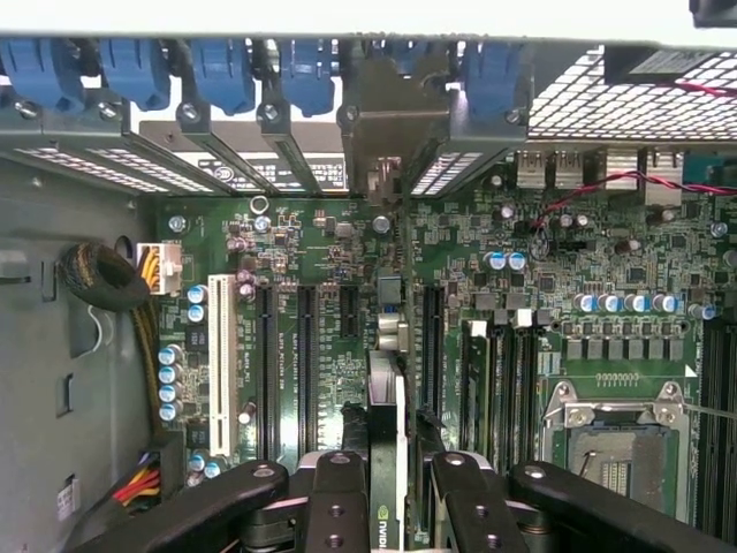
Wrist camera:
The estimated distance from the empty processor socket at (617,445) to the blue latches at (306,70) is 231 millimeters.
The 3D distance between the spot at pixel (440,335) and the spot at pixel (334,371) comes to 55 millimeters.
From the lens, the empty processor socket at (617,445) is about 228 millimeters away.
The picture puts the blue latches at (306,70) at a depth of 100 millimeters.
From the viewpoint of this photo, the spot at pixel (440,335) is 224 millimeters away.
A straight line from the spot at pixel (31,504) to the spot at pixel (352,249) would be 157 millimeters long.
